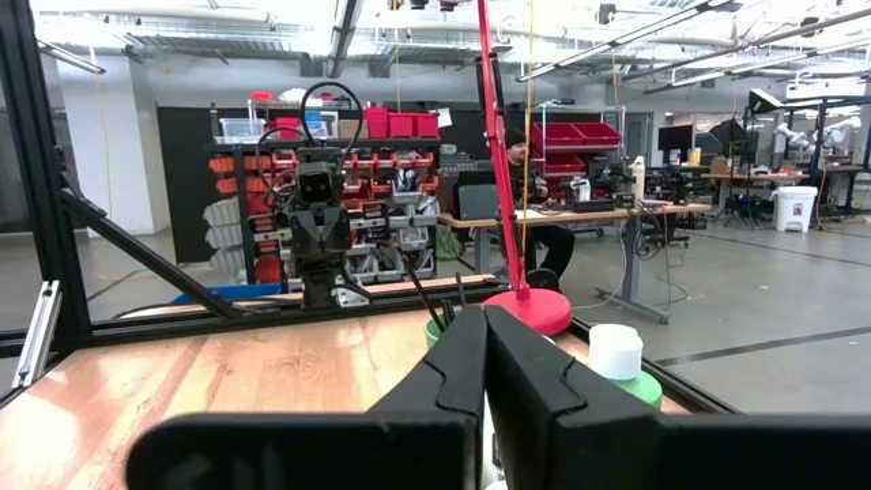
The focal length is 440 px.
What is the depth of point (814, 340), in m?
2.413
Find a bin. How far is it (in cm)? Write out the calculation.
Position in the image: (794, 198)
Edge pixels: (794, 187), (794, 229)
Span in the image = 229 - 187 = 42 px
Physical span: about 48.3 cm
Depth = focal length * physical span / span in the image = 440 * 48.3 / 42 = 506.0 cm
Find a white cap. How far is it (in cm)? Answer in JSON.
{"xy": [615, 340], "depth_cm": 23.2}
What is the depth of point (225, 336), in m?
0.676
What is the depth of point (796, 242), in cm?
455.9
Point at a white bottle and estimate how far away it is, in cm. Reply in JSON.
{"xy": [636, 168], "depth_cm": 293.3}
